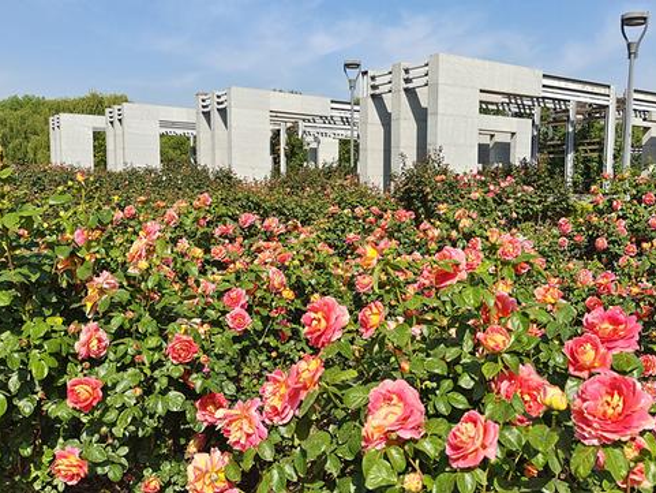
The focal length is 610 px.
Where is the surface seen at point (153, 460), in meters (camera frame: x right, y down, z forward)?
(-0.58, 0.72, 2.10)

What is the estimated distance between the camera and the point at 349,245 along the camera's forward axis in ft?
13.7

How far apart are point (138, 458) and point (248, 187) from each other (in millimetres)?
5203

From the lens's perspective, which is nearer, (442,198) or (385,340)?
(385,340)

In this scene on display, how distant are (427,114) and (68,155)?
691 inches

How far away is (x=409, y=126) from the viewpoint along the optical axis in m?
11.9

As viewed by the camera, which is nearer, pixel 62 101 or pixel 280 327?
pixel 280 327

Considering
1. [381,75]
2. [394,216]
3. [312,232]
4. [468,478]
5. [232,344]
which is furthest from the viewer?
[381,75]

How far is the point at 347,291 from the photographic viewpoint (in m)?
2.66

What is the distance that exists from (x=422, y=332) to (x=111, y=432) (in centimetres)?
106

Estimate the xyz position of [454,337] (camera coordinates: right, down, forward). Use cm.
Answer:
(31, 22, 148)

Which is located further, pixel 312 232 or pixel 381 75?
pixel 381 75

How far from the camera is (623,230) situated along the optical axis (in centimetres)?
380

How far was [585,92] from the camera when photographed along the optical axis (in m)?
13.7

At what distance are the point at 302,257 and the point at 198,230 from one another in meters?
0.83

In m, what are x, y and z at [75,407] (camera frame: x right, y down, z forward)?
(-0.73, 0.47, 1.82)

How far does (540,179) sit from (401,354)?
5.86 metres

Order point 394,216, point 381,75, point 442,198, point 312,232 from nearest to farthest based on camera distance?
point 312,232 → point 394,216 → point 442,198 → point 381,75

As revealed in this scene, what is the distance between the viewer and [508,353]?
1280mm

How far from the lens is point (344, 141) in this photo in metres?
27.2

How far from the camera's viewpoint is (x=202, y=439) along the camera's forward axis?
2071 mm

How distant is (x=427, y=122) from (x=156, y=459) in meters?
9.93

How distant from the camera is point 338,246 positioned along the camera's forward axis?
14.3 feet
